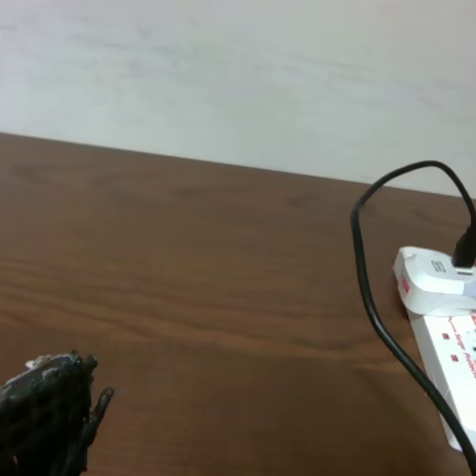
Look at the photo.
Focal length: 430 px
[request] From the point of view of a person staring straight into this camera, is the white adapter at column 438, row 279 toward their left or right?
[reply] left
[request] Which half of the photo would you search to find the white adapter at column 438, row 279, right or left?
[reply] right
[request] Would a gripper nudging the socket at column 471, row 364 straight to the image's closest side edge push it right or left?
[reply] right
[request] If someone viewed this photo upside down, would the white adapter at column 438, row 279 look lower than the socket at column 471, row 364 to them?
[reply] yes
